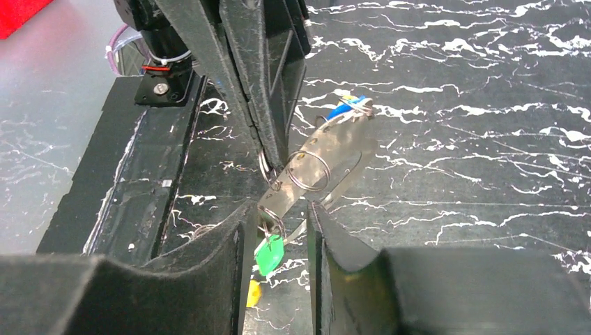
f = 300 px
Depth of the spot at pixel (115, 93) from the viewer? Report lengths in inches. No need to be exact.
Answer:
approximately 16 in
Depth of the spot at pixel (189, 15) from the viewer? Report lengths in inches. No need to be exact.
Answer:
approximately 5 in
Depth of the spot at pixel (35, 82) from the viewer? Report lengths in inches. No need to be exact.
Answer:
approximately 17 in
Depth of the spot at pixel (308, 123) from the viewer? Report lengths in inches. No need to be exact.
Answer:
approximately 15 in
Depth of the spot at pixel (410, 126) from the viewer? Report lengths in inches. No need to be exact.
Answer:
approximately 14 in
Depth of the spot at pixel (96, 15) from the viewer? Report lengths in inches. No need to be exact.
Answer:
approximately 20 in
